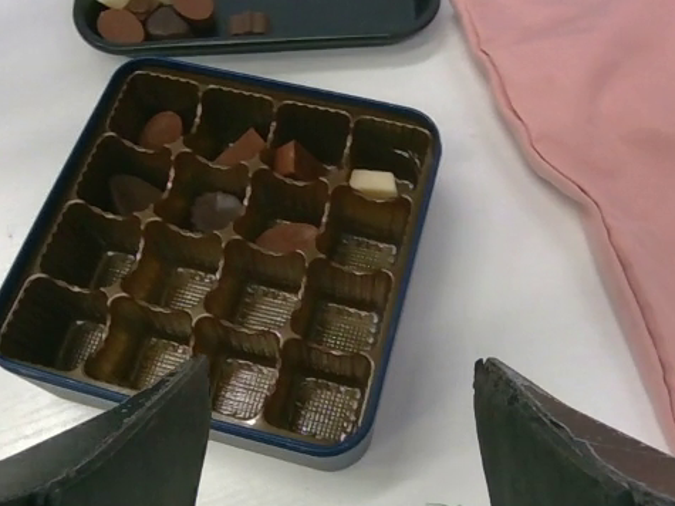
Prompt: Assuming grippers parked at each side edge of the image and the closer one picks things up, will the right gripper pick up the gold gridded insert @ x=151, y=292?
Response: no

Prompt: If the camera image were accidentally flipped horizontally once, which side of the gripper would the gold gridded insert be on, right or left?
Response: right

